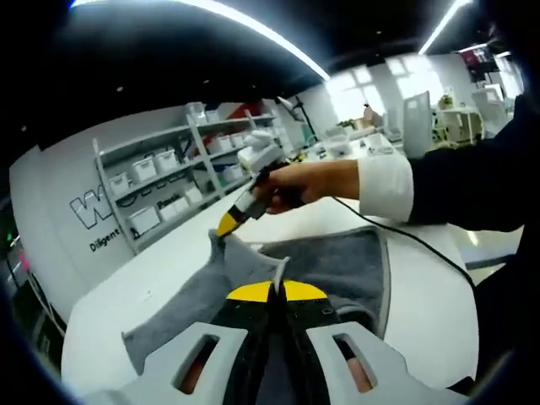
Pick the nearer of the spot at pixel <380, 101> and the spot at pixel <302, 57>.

The spot at pixel <302, 57>

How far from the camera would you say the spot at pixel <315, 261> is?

0.8 feet

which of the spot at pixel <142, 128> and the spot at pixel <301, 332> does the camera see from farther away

The spot at pixel <142, 128>

